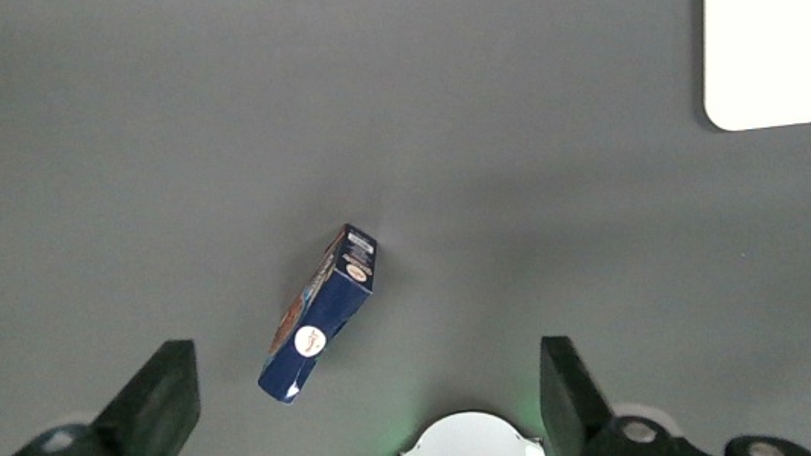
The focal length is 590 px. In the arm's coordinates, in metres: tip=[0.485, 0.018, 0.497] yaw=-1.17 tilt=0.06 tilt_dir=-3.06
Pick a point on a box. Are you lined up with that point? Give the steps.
Box: at (321, 313)
Spot straight below the gripper: (401, 98)
Gap right in the picture ≈ -0.077 m
Gap up in the picture ≈ -0.192 m
Picture right, in the arm's axes = (cos(yaw), sin(yaw)) = (cos(-1.17), sin(-1.17)) = (0.390, -0.921)
Picture up, in the arm's axes = (-sin(yaw), cos(yaw)) = (0.921, 0.390)
Move = gap right * picture right + gap up * picture up = -0.077 * (0.390, -0.921) + (-0.192) * (0.921, 0.390) = (-0.207, -0.004) m
Goal = tip + move = (0.485, 0.018) + (-0.207, -0.004) = (0.278, 0.014) m
Distance to move = sqrt((-0.207)^2 + (-0.004)^2) = 0.207 m
Lined up (within 0.02 m)? 0.207 >= 0.02, so no
